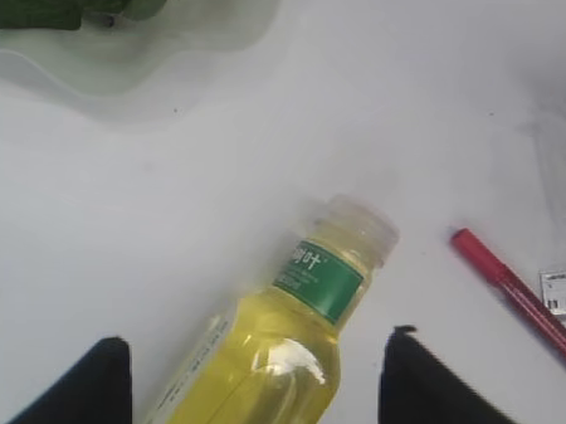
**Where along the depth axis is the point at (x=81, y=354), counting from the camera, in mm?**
Roughly 315 mm.

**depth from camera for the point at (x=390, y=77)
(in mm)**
364 mm, roughly.

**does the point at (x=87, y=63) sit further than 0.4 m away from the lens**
no

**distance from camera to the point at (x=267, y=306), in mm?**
It's roughly 292 mm from the lens.

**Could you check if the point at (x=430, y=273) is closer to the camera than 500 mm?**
yes

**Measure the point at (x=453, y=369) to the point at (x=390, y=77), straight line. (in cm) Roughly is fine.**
The distance is about 17 cm.

